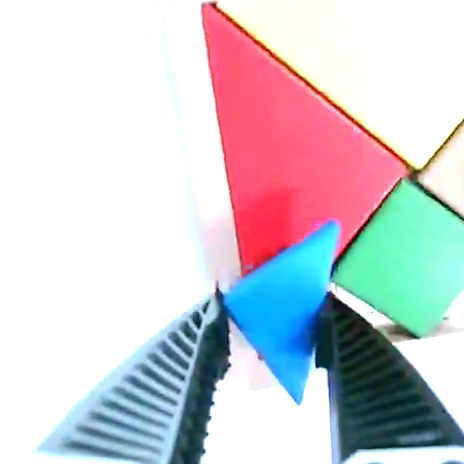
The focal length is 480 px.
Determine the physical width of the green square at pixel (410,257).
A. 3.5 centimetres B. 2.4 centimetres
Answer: A
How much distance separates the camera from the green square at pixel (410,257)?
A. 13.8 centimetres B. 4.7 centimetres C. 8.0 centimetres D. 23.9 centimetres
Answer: A
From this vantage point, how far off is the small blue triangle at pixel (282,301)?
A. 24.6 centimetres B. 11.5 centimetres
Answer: B
